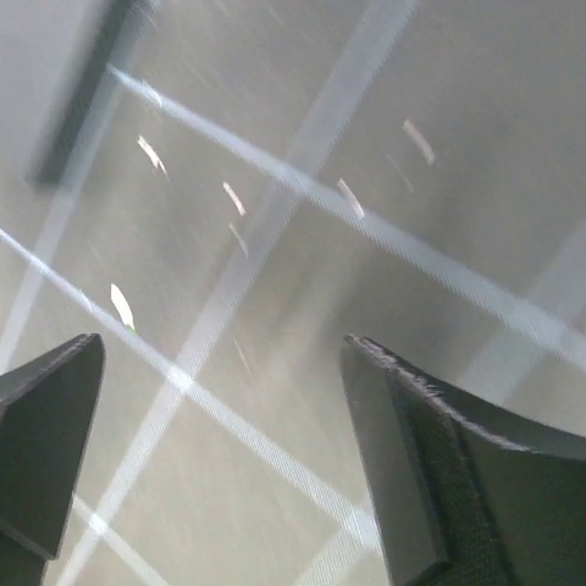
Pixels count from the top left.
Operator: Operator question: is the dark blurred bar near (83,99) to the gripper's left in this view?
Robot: yes
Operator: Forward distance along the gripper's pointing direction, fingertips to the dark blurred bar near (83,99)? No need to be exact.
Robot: 146 millimeters
